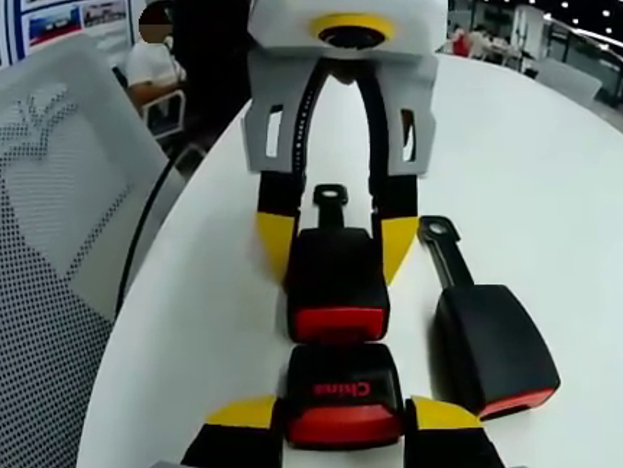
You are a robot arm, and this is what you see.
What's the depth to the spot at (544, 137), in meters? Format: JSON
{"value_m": 0.403}
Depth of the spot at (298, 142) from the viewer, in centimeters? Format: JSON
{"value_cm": 15.3}
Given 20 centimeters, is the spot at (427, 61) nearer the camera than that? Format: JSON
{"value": true}
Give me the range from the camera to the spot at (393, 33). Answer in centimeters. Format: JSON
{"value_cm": 8.9}
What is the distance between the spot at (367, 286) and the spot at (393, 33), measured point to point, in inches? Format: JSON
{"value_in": 4.6}
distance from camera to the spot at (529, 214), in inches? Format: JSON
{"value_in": 9.4}
